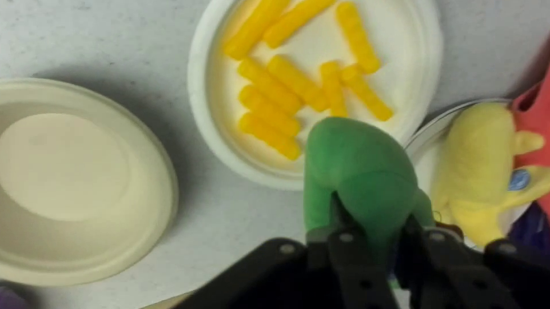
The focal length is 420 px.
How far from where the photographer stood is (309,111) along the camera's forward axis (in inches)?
12.22

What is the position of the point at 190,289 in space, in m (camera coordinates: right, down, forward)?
(-0.077, 0.124, 0.384)

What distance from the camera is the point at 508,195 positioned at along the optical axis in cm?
31.2

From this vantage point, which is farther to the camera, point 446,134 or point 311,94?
point 446,134

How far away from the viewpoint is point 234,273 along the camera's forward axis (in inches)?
4.27

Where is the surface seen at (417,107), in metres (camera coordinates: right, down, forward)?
(0.106, -0.035, 0.312)

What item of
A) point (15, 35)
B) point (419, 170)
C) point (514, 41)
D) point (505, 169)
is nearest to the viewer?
point (15, 35)

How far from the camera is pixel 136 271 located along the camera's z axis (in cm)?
36.3

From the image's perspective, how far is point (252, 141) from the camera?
1.022 ft

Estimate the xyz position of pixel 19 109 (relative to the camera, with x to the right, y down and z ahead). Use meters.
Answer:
(-0.162, -0.029, 0.273)

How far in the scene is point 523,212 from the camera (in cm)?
37.9

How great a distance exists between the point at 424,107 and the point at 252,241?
7.17 inches

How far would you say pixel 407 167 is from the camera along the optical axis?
0.542 ft

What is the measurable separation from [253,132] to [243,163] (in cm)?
2.4

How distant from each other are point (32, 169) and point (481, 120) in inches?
12.51

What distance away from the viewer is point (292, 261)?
0.11 m

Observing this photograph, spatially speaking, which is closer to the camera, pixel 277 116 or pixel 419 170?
pixel 277 116

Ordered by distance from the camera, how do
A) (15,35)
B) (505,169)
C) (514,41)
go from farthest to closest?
(514,41), (505,169), (15,35)

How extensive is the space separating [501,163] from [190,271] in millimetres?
267

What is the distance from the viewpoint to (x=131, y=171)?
0.31m

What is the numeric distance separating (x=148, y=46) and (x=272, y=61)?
0.08 metres

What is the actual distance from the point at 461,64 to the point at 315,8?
129 mm

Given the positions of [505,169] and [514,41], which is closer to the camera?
[505,169]
